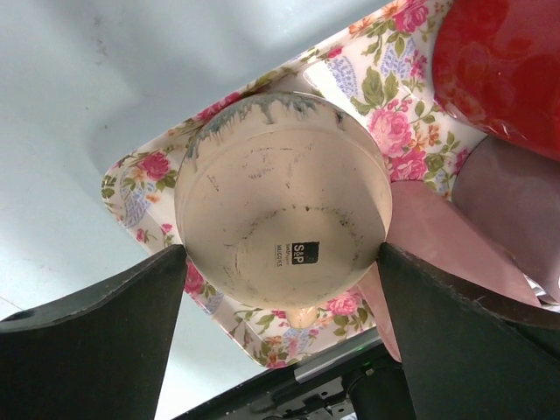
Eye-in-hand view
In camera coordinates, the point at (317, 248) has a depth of 12.7 centimetres.
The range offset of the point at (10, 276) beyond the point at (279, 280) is 9.0 centimetres.
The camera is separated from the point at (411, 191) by 21.4 centimetres.
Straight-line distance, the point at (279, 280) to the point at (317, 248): 1.9 centimetres.
